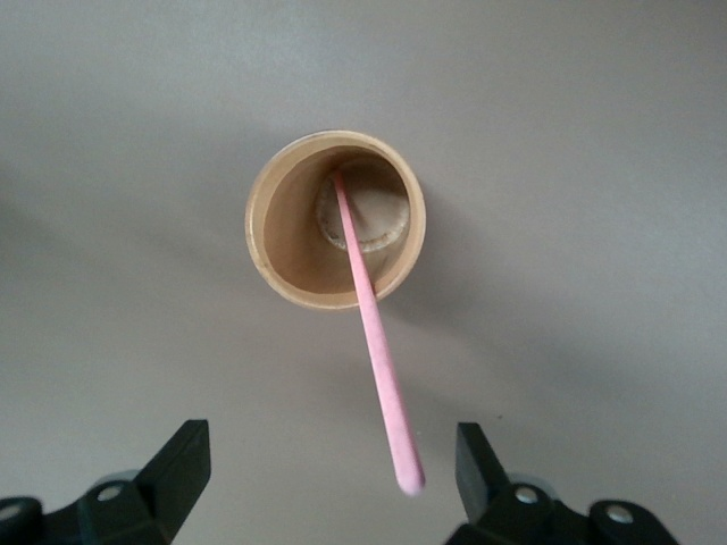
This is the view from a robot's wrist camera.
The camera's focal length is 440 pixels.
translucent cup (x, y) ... Not in the image
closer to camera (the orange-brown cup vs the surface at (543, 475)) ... The orange-brown cup
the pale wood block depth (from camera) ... Can't see any pale wood block
